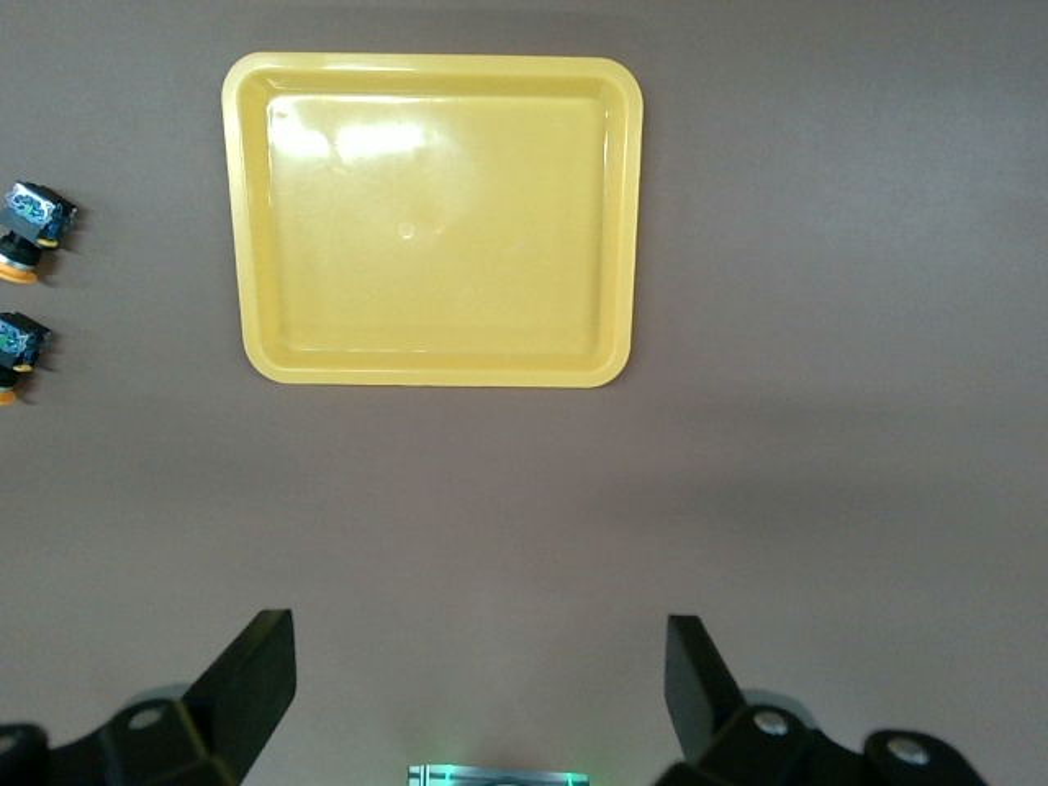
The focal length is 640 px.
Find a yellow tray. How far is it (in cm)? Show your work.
Pixel: (436, 221)
Edges: (233, 217), (637, 224)
Size in the image = sqrt((637 - 233)^2 + (224 - 217)^2) = 404 px
Real size ≈ 33.7 cm
Depth = focal length * real size / size in the image = 640 * 33.7 / 404 = 53.4 cm
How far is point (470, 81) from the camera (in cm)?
50.8
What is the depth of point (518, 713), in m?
0.666
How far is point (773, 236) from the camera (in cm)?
55.2
